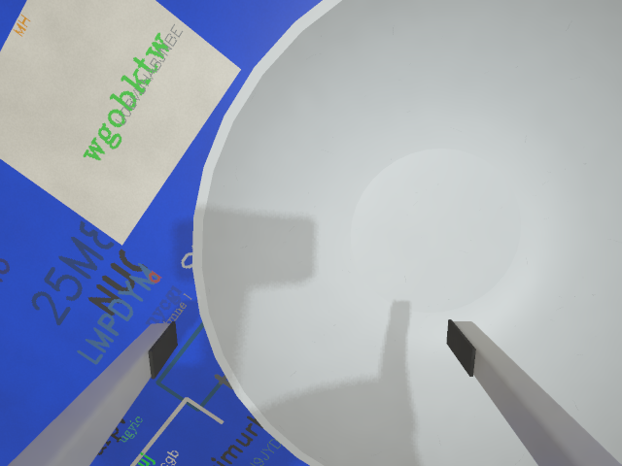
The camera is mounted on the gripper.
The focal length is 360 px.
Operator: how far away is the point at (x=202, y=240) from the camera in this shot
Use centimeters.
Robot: 11 centimeters.
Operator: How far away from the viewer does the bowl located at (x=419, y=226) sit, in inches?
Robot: The camera is 6 inches from the bowl located at (x=419, y=226).
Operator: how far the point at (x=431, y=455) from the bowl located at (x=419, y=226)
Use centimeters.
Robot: I'd say 9 centimeters.
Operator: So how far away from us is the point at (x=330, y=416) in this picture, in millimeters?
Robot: 141 millimeters, roughly.
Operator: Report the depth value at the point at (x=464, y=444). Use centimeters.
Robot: It's about 14 centimeters away.
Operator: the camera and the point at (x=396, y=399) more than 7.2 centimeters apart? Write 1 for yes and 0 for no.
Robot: 1
